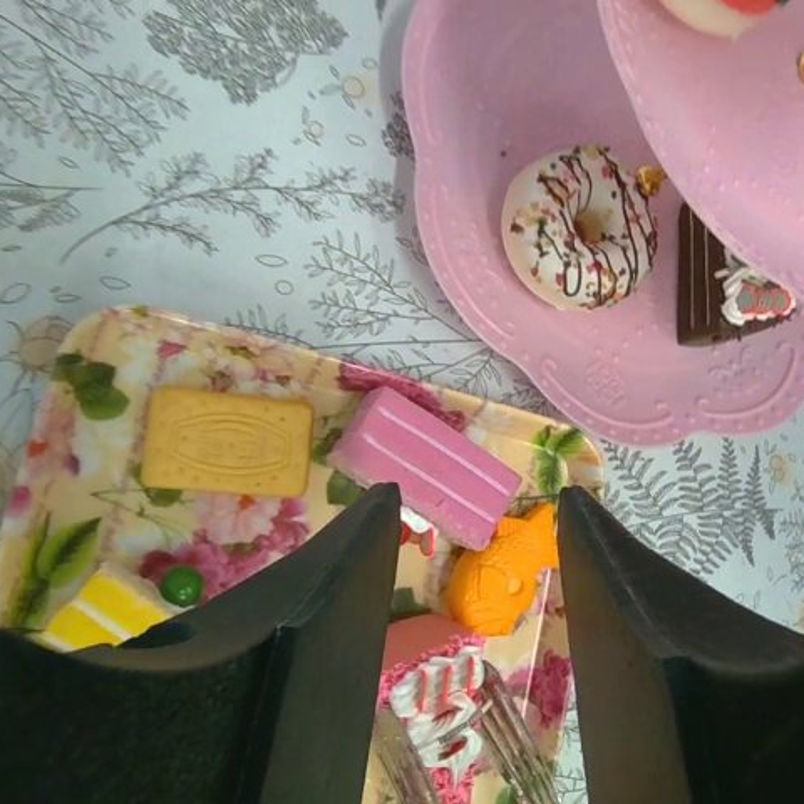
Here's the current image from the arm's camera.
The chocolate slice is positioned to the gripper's right.
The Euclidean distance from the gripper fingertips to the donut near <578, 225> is 186 millimetres.
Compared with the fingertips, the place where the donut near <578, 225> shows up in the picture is higher.
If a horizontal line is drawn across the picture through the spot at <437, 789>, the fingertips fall above it.
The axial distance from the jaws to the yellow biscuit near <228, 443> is 73 millimetres.
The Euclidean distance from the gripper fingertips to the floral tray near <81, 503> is 165 millimetres.
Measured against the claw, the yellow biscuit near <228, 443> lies left.
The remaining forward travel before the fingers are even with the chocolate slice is 171 millimetres.
